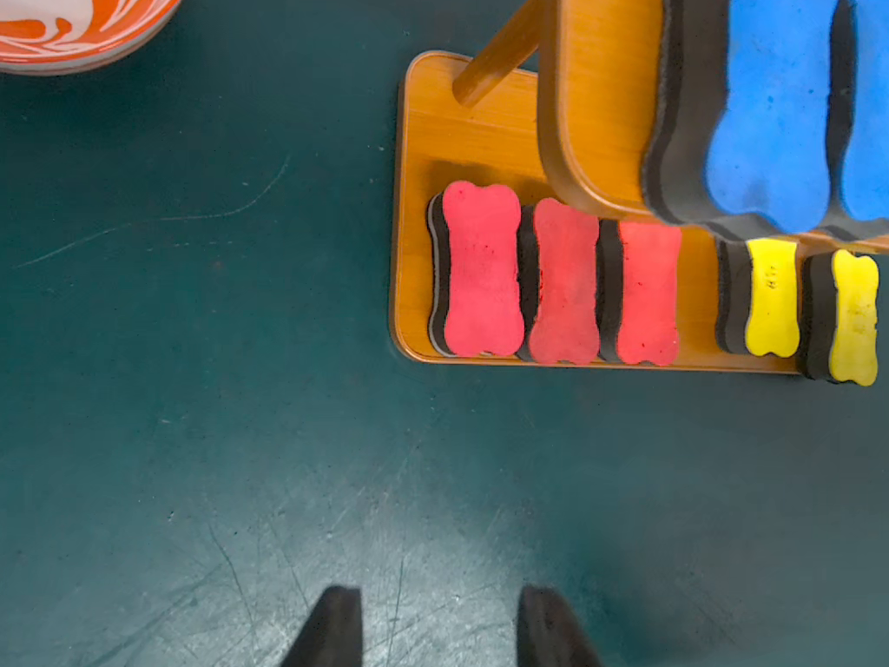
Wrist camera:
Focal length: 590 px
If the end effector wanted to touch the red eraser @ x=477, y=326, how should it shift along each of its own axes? Right 0.6 in, down 1.4 in, forward 6.0 in.
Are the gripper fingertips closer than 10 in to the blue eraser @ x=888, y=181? Yes.
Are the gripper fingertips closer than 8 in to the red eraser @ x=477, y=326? Yes.
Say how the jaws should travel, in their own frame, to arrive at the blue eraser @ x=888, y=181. Right 4.3 in, up 1.8 in, forward 3.0 in.
